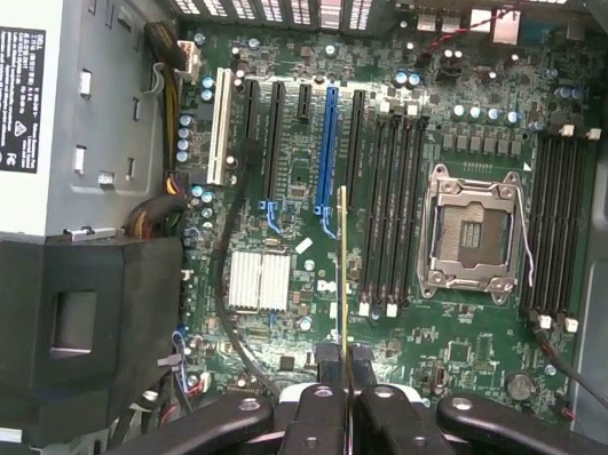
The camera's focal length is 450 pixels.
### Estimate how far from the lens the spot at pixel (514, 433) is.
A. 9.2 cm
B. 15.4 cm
A. 9.2 cm

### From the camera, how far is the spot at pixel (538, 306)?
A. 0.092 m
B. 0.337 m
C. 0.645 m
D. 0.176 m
B. 0.337 m

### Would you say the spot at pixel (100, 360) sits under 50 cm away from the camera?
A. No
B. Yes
B. Yes

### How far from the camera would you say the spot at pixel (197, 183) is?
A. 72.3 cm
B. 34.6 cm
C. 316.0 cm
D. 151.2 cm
B. 34.6 cm

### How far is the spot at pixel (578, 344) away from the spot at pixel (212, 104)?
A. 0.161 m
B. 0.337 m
B. 0.337 m

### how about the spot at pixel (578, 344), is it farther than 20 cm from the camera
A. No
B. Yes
B. Yes

